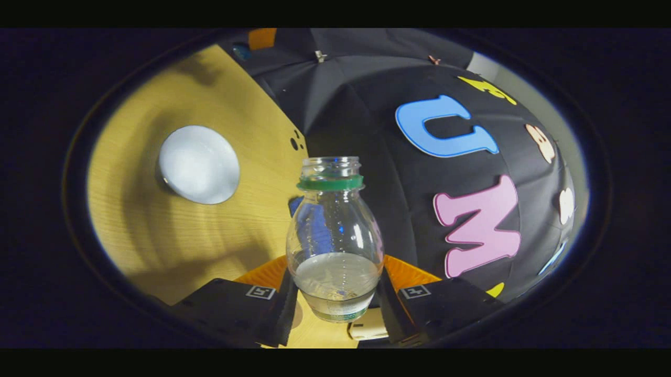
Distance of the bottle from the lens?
8.9 centimeters.
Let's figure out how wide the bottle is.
5.6 centimeters.
